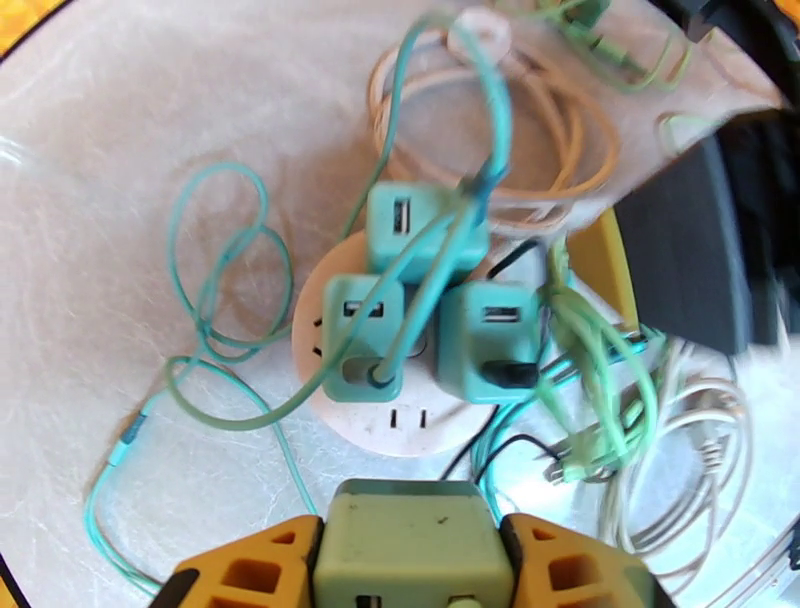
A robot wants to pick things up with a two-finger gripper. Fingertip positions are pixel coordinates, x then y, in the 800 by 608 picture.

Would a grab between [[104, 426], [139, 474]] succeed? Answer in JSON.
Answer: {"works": true}

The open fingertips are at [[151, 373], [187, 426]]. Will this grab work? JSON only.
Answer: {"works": false, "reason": "misses"}

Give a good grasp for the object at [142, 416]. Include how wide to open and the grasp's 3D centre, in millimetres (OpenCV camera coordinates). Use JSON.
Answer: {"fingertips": [[103, 438], [134, 475]], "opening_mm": 30, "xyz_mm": [-170, 81, 194]}

